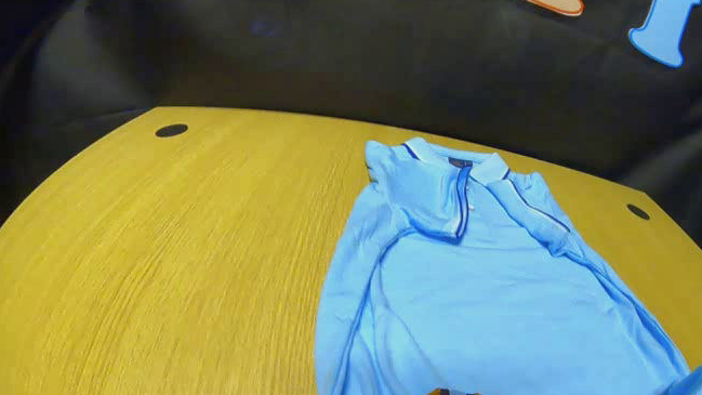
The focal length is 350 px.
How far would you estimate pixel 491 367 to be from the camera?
184mm

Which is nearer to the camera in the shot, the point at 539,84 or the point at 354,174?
the point at 354,174

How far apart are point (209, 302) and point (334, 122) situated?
0.434 metres

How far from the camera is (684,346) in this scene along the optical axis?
7.27 inches

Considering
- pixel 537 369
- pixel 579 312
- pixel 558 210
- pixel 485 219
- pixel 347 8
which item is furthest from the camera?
pixel 347 8

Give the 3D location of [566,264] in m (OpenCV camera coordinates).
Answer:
(0.210, 0.071, 0.286)

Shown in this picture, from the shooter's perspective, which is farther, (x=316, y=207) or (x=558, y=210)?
(x=558, y=210)

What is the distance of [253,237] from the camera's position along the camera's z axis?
0.294 meters

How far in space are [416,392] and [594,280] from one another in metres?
0.228

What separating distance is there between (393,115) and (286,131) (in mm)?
189

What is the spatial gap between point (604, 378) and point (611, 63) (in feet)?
2.003

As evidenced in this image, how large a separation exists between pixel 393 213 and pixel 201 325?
19.9 cm

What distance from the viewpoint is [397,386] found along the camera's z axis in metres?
0.171

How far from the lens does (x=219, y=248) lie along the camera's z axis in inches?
10.92

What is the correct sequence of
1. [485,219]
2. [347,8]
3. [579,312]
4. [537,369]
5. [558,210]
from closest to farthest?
[537,369], [579,312], [485,219], [558,210], [347,8]

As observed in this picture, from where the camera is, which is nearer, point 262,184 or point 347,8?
point 262,184

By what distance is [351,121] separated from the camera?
0.603m

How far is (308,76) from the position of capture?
0.564 metres

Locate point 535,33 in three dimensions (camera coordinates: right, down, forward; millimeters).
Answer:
(273, -336, 469)

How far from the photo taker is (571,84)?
0.507 meters

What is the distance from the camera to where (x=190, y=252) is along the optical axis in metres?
0.269

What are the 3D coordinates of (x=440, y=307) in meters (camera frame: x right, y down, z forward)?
(0.062, 0.090, 0.230)

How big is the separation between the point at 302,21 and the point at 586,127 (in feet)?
1.854
